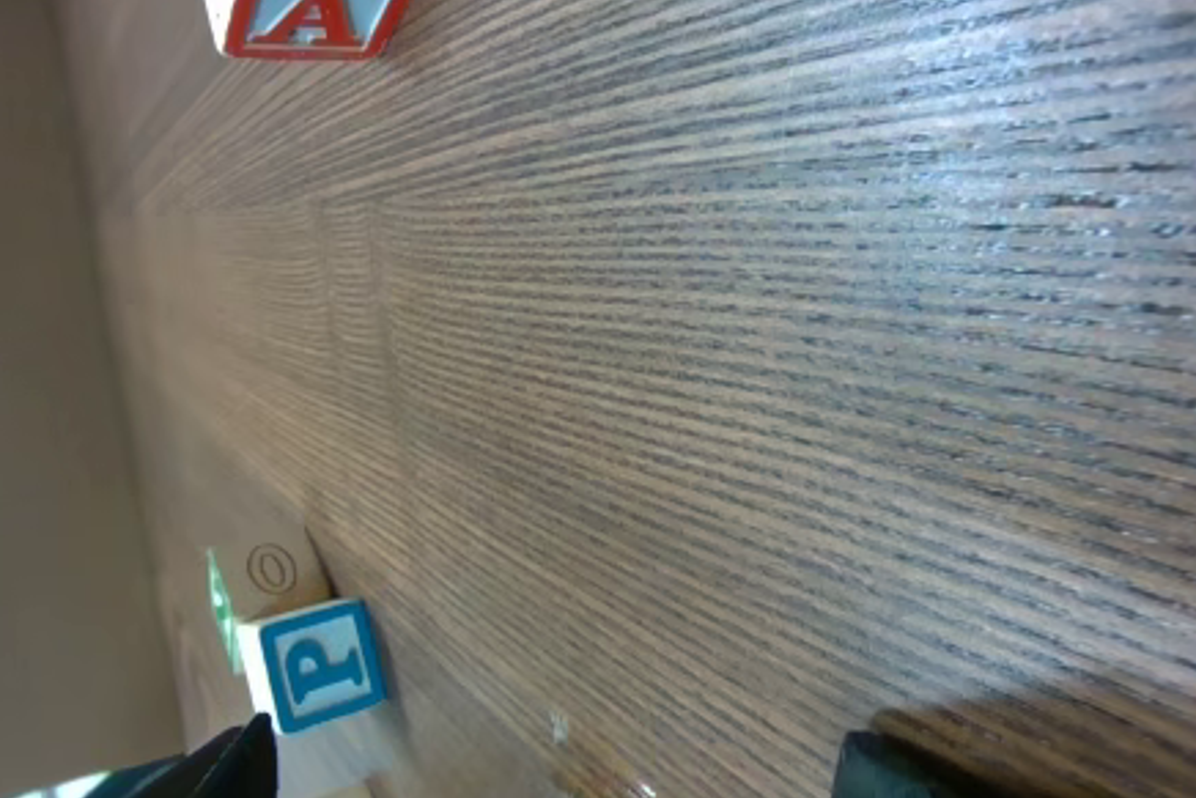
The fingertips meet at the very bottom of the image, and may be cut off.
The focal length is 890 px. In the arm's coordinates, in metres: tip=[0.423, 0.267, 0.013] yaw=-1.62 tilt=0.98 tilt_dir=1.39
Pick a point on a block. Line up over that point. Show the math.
Block: pixel (303, 6)
Going straight down, the gripper lands at: (743, 691)
Gap right in the picture: about -0.092 m
Gap up in the picture: about 0.086 m
Picture right, in the arm's axes = (cos(yaw), sin(yaw)) = (cos(-1.62), sin(-1.62)) = (-0.049, -0.999)
Picture up, in the arm's axes = (-sin(yaw), cos(yaw)) = (0.999, -0.049)
Move = gap right * picture right + gap up * picture up = -0.092 * (-0.049, -0.999) + 0.086 * (0.999, -0.049) = (0.090, 0.088) m
Goal = tip + move = (0.423, 0.267) + (0.090, 0.088) = (0.513, 0.355) m
Distance to move = sqrt(0.090^2 + 0.088^2) = 0.126 m
Lined up before the move (within 0.02 m)? 0.126 >= 0.02, so no
